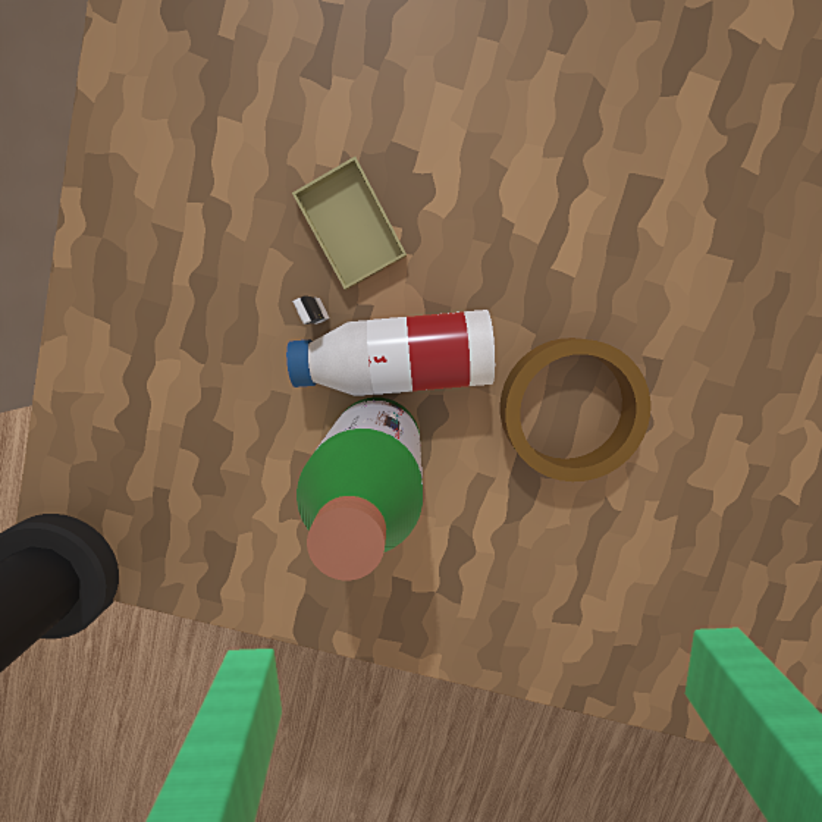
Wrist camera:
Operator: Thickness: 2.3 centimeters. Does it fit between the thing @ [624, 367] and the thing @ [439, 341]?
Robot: no
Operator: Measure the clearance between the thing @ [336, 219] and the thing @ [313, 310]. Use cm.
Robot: 1.9 centimeters
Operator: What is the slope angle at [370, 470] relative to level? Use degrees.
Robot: 63°
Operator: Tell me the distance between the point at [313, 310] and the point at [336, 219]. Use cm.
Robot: 7.5 centimeters
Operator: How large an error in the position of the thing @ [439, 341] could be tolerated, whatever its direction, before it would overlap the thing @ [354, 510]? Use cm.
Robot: 0.5 centimeters
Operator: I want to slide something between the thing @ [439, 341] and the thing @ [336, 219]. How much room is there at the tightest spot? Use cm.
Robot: 2.3 centimeters
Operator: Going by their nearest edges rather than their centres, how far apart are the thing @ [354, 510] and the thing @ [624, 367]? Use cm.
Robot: 5.8 centimeters
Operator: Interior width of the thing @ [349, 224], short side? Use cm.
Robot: 4.3 centimeters
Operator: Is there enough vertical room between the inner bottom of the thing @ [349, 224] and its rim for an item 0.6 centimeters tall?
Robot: yes
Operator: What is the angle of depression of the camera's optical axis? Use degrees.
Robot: 80°
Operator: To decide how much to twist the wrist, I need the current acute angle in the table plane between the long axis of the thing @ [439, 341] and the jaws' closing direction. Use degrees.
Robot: 3°
